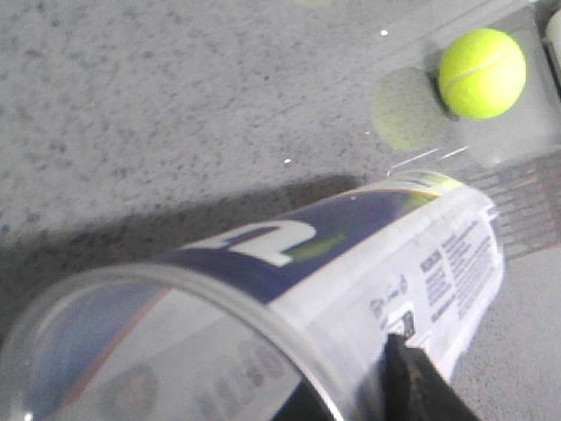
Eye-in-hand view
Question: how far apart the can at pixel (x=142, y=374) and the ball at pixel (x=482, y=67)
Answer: Close to 34.7 centimeters.

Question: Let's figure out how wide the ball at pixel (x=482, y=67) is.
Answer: Maybe 6.5 centimeters.

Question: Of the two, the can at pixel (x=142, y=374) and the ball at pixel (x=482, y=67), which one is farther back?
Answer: Looks like the ball.

